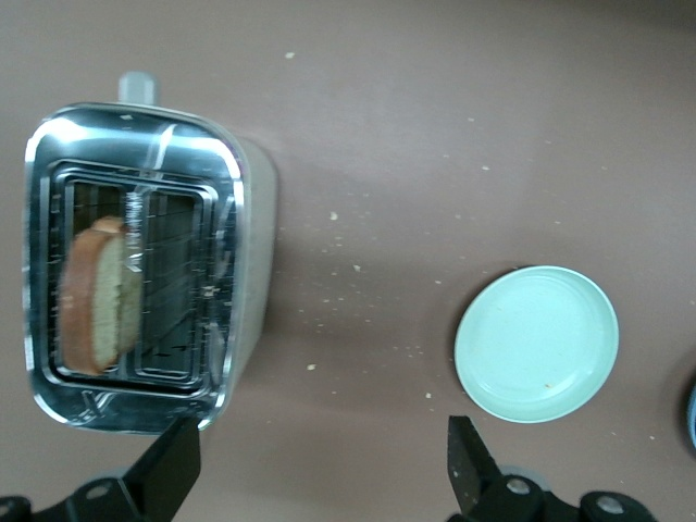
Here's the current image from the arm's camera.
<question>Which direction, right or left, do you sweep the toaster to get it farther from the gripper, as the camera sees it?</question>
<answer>left</answer>
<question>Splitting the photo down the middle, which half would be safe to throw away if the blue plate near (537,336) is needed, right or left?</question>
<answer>left</answer>
